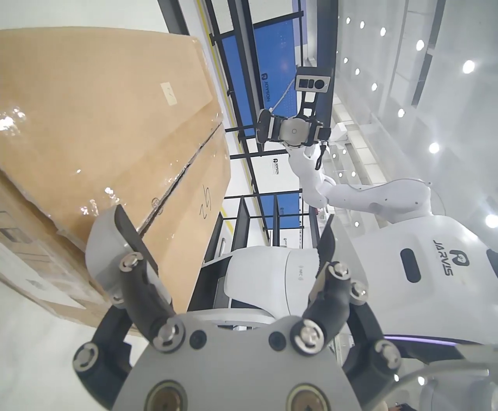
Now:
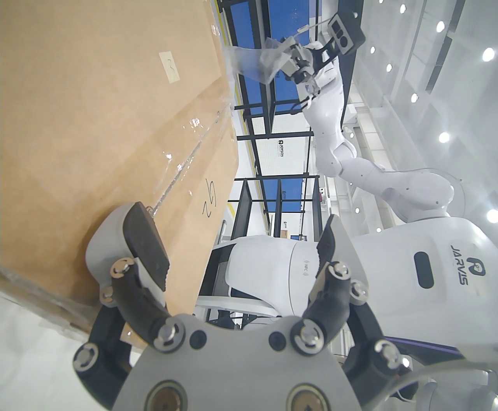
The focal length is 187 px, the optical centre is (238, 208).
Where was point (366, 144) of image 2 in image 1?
[359, 159]
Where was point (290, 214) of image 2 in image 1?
[289, 230]
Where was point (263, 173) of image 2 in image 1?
[260, 191]
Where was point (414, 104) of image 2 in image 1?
[401, 119]
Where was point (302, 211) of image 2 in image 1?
[302, 227]
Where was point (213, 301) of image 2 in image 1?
[213, 314]
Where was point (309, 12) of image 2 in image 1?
[294, 42]
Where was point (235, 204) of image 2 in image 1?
[234, 221]
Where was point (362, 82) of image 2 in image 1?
[350, 101]
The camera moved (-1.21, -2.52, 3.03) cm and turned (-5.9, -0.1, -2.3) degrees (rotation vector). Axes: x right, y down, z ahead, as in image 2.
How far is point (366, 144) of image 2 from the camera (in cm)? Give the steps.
Same point in image 1: (359, 159)
Lens distortion: small
With the camera's turn undone = (359, 159) rotated by (5.9, 0.1, 2.3) degrees = (366, 143)
Parallax in y = 143 - 144 = -1 px, too small to triangulate
Depth ≈ 419.6 cm
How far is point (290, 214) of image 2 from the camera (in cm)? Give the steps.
Same point in image 1: (289, 230)
Lens distortion: small
With the camera's turn undone = (289, 230) rotated by (5.9, 0.1, 2.3) degrees = (288, 213)
Parallax in x = 288 - 290 = -2 px, too small to triangulate
Depth ≈ 412.2 cm
